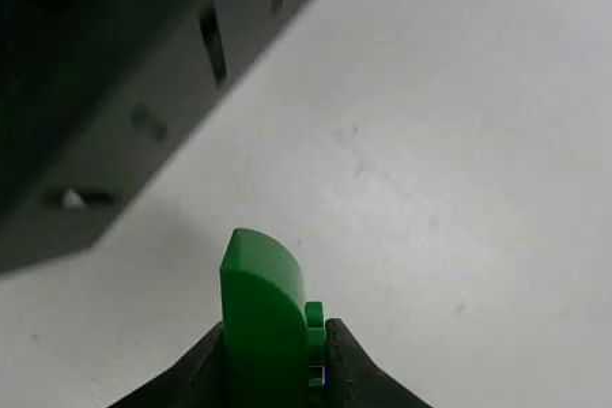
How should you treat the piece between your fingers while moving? Keep a steady, gentle grip on it
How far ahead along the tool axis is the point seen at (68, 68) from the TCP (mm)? 33 mm.
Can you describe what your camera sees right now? A green toy-like block with a curved top is held between two dark gripper fingers at the bottom of the view. Behind it is a plain, pale surface with a few faint marks. A blurry dark grey object with slots in its side fills the upper left corner.
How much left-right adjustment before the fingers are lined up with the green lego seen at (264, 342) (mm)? Left by 3 mm.
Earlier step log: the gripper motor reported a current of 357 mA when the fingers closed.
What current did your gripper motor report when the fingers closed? It reported a current of 357 mA.
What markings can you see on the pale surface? A few small, faint dark smudges
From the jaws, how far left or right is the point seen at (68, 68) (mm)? Left by 48 mm.
